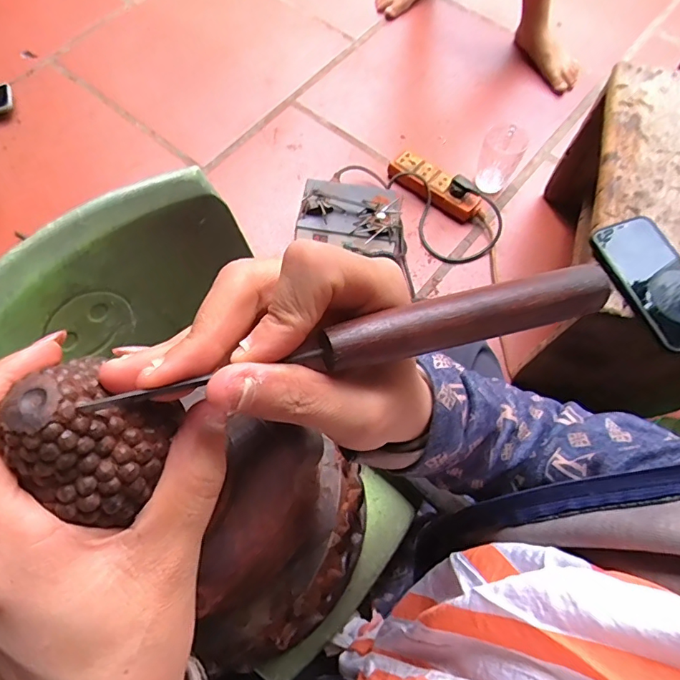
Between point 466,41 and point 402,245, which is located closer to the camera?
point 402,245

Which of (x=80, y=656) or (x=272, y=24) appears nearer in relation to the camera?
(x=80, y=656)

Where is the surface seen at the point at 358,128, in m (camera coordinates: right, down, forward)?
(0.039, -0.435, 0.973)

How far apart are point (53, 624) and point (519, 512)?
0.246m

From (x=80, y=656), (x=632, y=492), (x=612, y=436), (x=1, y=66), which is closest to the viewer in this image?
(x=80, y=656)

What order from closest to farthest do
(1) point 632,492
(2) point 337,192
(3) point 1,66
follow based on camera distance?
(1) point 632,492 → (2) point 337,192 → (3) point 1,66

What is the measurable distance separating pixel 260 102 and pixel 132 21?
36.2cm

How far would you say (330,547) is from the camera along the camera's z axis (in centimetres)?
35.3

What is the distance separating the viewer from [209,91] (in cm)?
102.6

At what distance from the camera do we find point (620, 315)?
522 mm

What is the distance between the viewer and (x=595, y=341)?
0.599m

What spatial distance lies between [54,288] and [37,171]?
76.3 centimetres

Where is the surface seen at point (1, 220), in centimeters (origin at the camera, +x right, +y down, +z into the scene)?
(-63.3, -22.4, 88.5)

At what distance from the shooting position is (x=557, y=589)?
22.2cm

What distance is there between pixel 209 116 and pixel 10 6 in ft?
1.874

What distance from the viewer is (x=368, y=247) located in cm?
78.9

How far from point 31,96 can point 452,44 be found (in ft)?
2.956

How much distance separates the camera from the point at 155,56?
1.041 metres

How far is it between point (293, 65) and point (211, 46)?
0.634 ft

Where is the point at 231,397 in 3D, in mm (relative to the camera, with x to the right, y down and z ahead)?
(-31, 17, 138)

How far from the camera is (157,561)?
149 mm

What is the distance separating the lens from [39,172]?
91.6cm

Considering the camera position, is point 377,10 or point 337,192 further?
point 377,10
